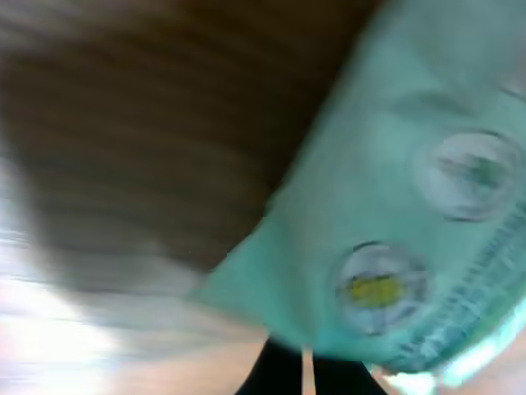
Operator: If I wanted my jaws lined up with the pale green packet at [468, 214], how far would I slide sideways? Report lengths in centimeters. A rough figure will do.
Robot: I'd say 3cm right.
